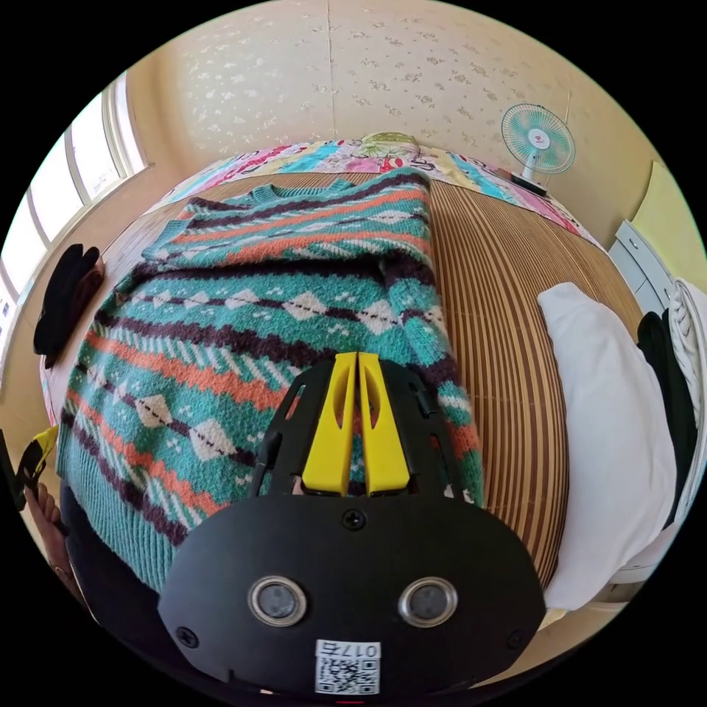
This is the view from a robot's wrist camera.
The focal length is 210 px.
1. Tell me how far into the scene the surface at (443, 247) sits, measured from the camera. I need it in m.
approx. 0.28 meters
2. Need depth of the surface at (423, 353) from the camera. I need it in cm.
approx. 15 centimeters
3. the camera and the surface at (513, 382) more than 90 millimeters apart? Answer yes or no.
yes
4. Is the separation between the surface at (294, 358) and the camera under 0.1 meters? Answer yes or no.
no
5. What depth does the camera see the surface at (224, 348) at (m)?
approx. 0.18 meters
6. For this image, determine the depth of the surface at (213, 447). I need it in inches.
approx. 5 inches
